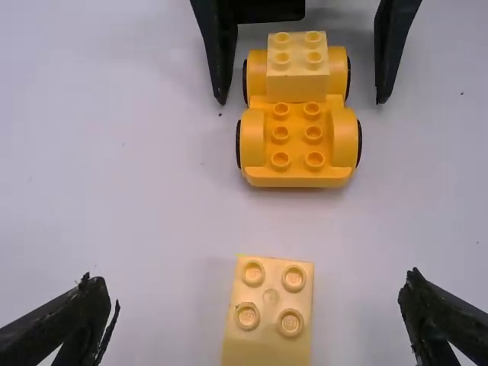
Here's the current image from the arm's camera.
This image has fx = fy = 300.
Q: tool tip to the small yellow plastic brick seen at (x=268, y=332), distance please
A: 2.6 cm
